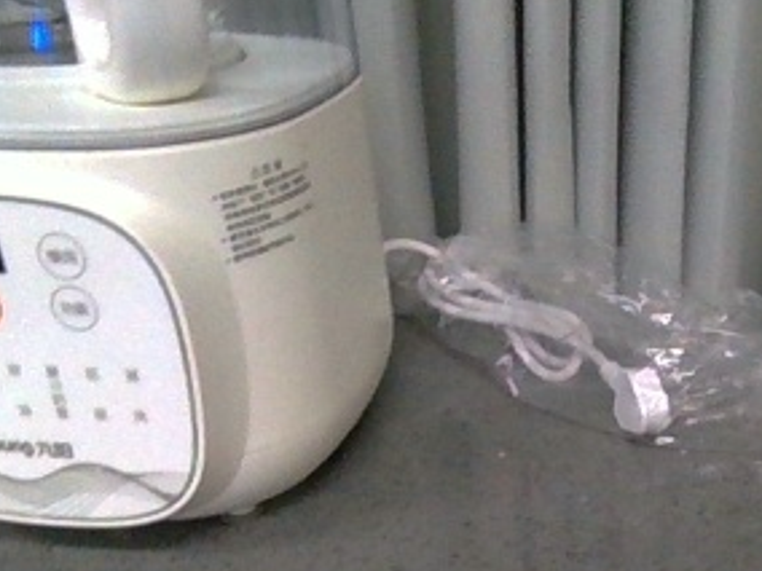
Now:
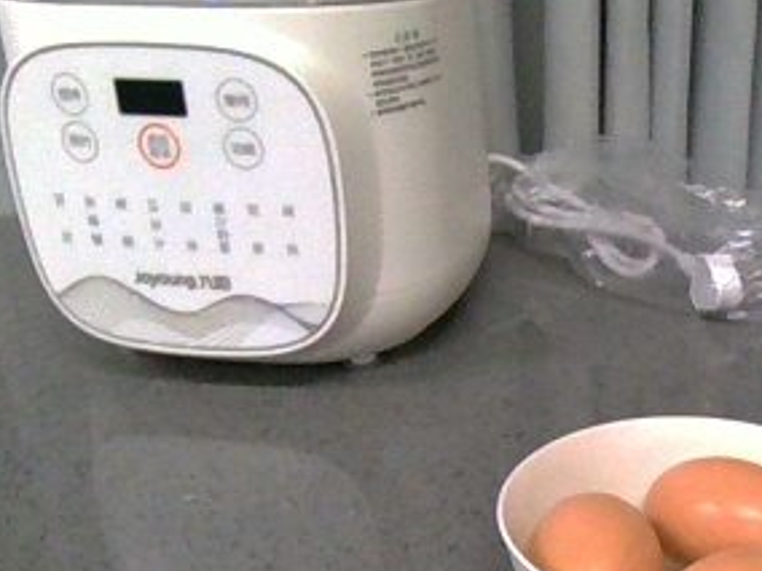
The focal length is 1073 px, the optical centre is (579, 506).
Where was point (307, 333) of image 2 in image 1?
[165, 503]
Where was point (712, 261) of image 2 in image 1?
[636, 381]
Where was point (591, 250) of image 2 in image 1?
[509, 352]
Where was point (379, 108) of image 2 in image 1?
[236, 254]
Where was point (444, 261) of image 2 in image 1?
[326, 407]
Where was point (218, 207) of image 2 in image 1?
[51, 370]
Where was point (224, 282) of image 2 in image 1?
[65, 450]
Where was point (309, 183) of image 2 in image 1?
[154, 346]
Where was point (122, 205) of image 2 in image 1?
out of view
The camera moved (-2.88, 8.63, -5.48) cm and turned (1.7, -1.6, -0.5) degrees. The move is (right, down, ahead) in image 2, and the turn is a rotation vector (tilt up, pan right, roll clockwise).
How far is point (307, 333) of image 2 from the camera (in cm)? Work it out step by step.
In image 1: (165, 503)
Lens distortion: small
Without the rotation = (165, 503) rotated by (-1.7, 1.6, 0.5) degrees = (199, 531)
Shift in y = 531 − 333 = 198 px
Pixels from centre = 531 − 506 = 25 px
Depth = (focal length × move down − pixels from centre × move ahead) ÷ shift = (1073 × 8.63 − 25 × (-5.48)) ÷ 198 = (9259.99 − (-137)) ÷ 198 = 9396.99 ÷ 198 = 47.5 cm
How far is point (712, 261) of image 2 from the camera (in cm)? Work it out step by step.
In image 1: (636, 381)
Lens distortion: small
Without the rotation = (636, 381) rotated by (-1.7, 1.6, 0.5) degrees = (667, 414)
Shift in y = 414 − 261 = 153 px
Pixels from centre = 414 − 506 = -92 px
Depth = (focal length × move down − pixels from centre × move ahead) ÷ shift = (1073 × 8.63 − (-92) × (-5.48)) ÷ 153 = (9259.99 − 504.16) ÷ 153 = 8755.83 ÷ 153 = 57.2 cm
